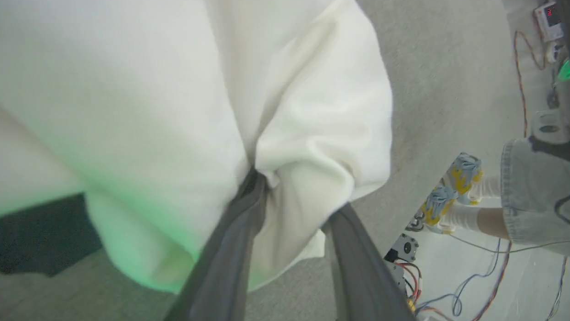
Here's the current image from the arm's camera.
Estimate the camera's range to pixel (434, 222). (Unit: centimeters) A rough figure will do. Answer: Approximately 81 cm.
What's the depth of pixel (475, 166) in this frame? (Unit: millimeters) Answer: Approximately 876 mm.
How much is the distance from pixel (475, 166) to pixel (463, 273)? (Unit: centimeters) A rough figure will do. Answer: Approximately 56 cm.
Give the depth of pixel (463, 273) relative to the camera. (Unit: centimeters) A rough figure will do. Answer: Approximately 107 cm.
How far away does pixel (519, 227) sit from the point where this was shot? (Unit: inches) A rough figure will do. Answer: Approximately 23 in.
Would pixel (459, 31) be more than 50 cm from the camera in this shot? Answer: No.
